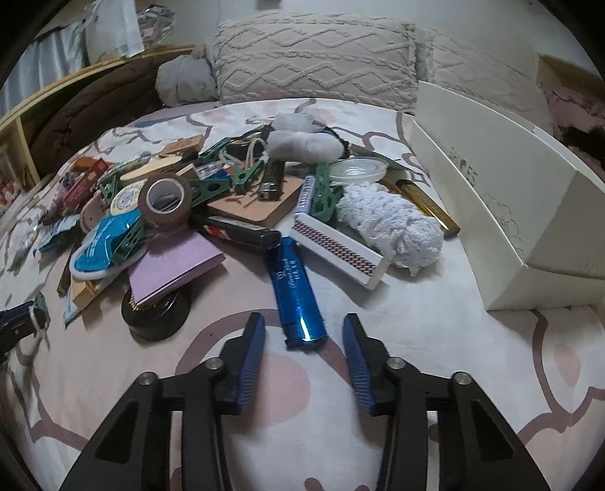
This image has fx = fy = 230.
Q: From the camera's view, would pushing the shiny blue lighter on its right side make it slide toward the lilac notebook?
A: yes
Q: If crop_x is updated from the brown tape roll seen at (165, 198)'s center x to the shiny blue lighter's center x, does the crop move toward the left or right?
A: right
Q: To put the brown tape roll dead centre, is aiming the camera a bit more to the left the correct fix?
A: yes
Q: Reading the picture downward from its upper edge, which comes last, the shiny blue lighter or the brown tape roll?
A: the shiny blue lighter
